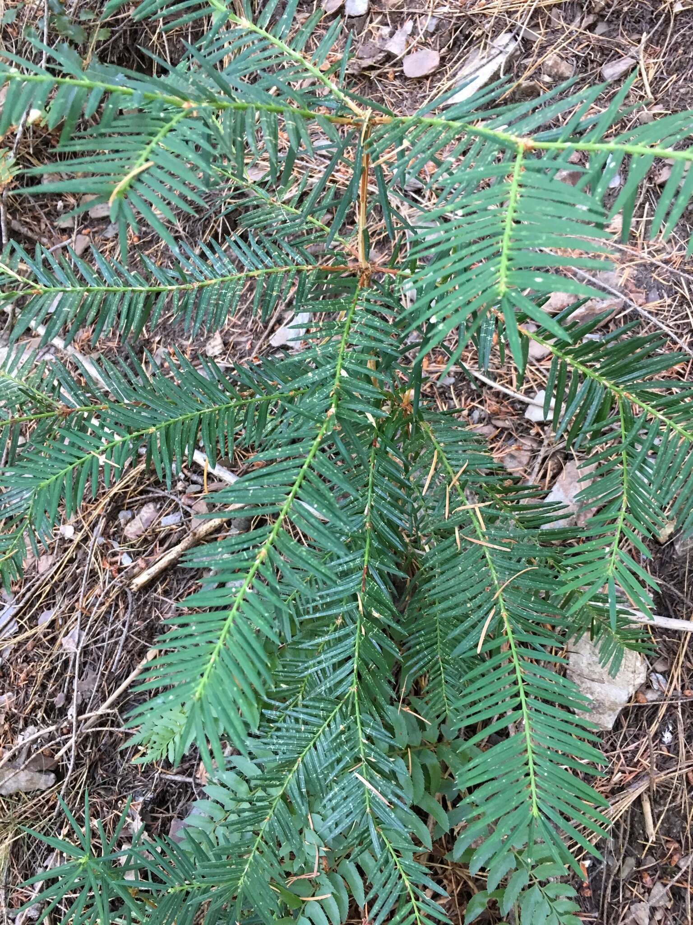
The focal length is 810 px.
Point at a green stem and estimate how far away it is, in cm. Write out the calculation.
Position in the image: (505, 623)
Edges: (424, 421), (538, 815)
Apparent span = √((538 − 424)² + (815 − 421)²) = 410 px
True span ≈ 22.9 cm
Distance = focal length × true span ÷ apparent span = 810 × 22.9 ÷ 410 = 45.2 cm
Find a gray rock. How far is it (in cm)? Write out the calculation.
Position in the image: (603, 681)
Edges: (578, 639), (621, 708)
Apparent span = √((621 − 578)² + (708 − 639)²) = 81 px
True span ≈ 6.8 cm
Distance = focal length × true span ÷ apparent span = 810 × 6.8 ÷ 81 = 68.0 cm
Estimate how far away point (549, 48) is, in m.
0.813
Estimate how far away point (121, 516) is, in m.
0.836
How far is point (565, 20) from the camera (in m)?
0.813
